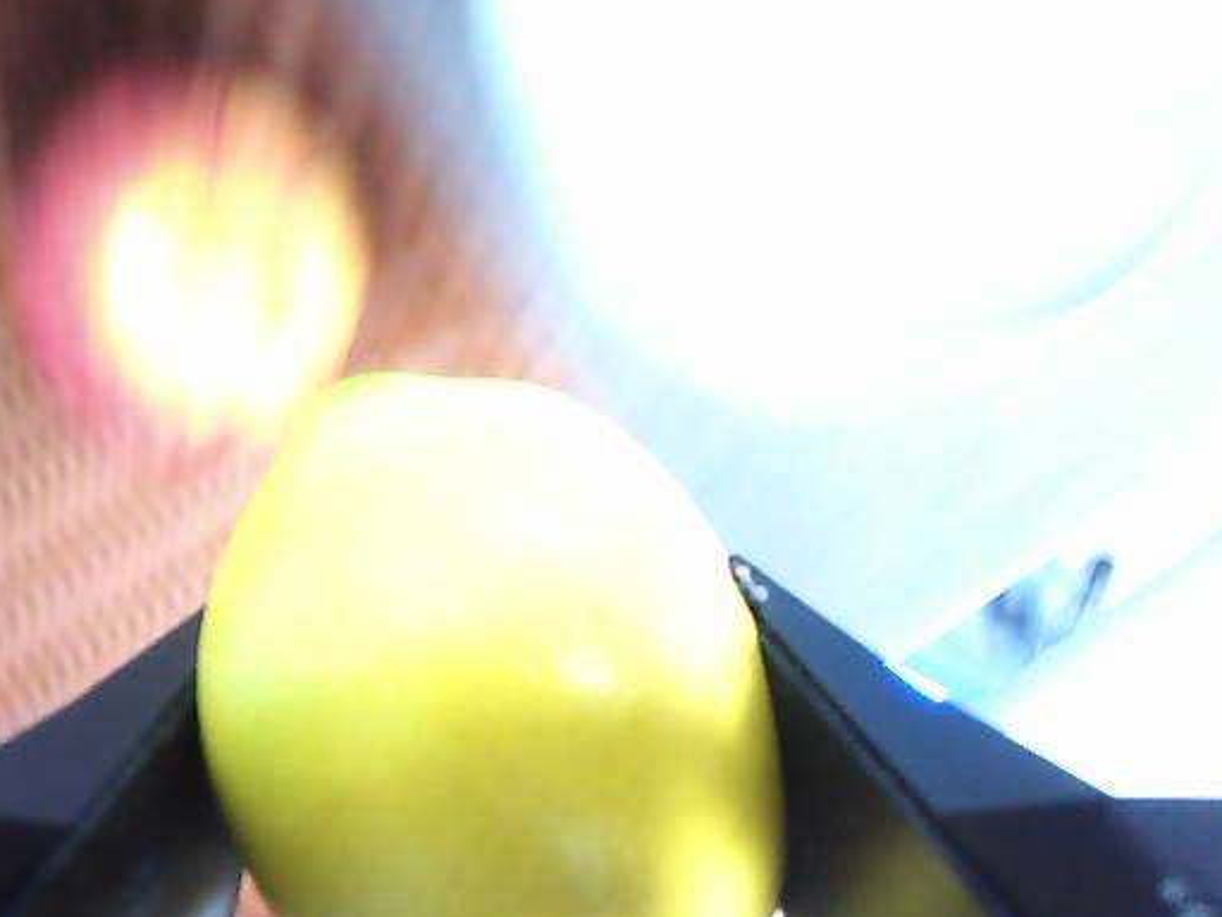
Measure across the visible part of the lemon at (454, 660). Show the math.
Actual size: about 5.2 cm
Edges: (199, 660), (762, 660)
Size in the image = 762 - 199 = 563 px
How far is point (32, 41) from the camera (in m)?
0.257
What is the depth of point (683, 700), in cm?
9.1
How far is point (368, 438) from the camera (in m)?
0.103
